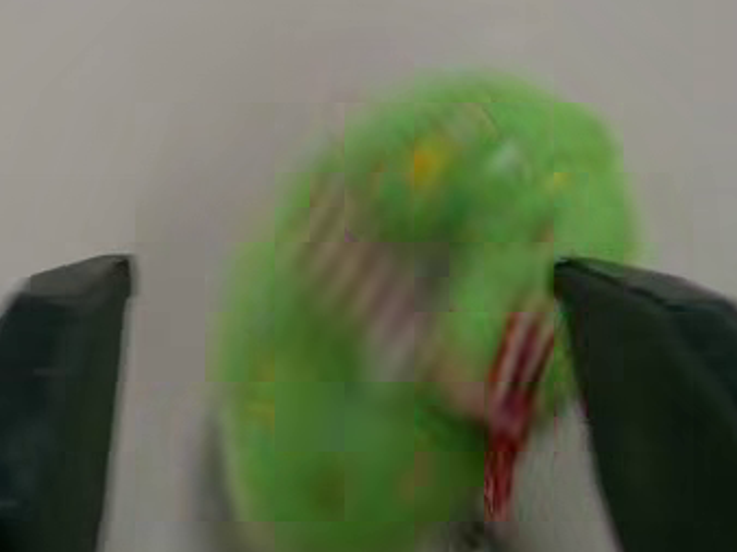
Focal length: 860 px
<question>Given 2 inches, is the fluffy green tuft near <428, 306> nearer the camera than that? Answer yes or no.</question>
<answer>no</answer>
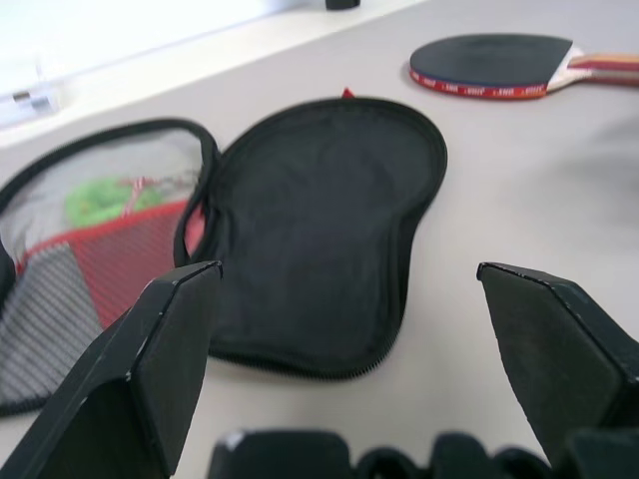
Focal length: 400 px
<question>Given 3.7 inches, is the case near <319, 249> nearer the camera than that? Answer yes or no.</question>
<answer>no</answer>
